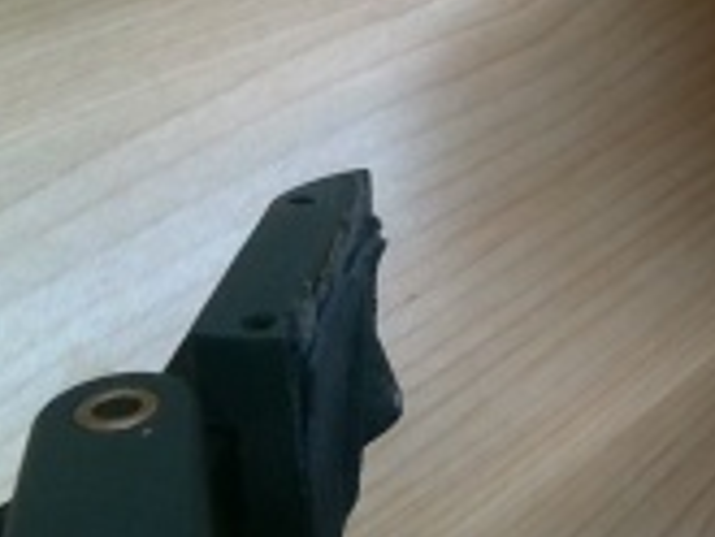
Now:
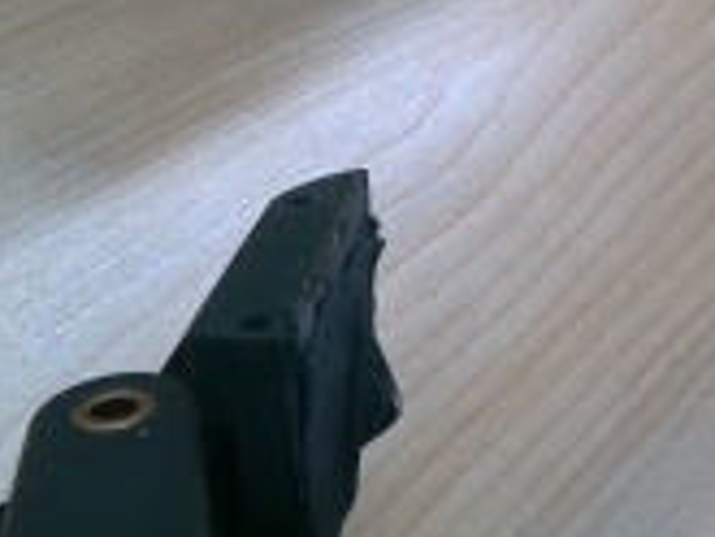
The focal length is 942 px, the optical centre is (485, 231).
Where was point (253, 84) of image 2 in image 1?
out of view
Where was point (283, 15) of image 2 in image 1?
out of view
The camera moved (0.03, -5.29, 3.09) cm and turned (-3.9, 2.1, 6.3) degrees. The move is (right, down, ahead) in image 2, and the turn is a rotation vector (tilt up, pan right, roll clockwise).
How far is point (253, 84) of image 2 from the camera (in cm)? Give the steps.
Same point in image 1: out of view, so can't triangulate
Estimated depth ≈ 17.1 cm
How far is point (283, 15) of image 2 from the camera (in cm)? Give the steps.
Same point in image 1: out of view, so can't triangulate
Estimated depth ≈ 17.8 cm
